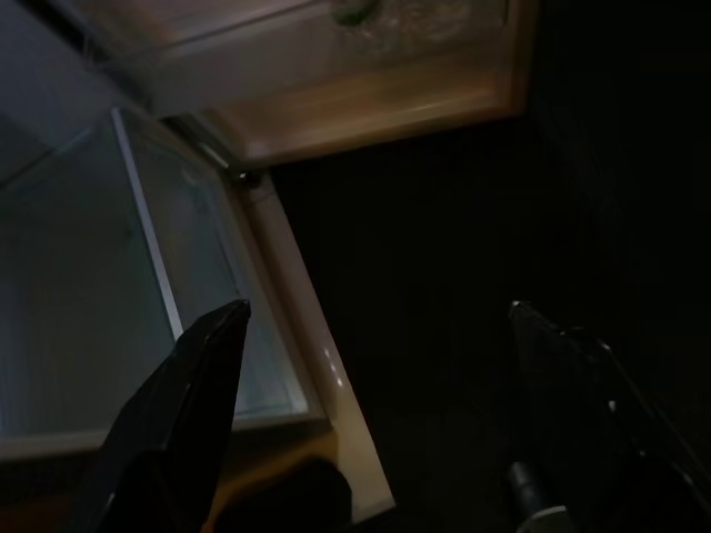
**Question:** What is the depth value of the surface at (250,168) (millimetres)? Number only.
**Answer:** 789

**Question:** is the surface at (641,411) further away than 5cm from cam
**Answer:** Yes.

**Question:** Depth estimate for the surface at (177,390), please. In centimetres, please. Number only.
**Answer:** 7.3

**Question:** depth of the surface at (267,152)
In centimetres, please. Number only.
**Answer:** 77.6

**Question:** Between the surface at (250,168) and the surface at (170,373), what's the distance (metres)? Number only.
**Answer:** 0.752

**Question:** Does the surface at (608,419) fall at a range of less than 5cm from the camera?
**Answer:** No.

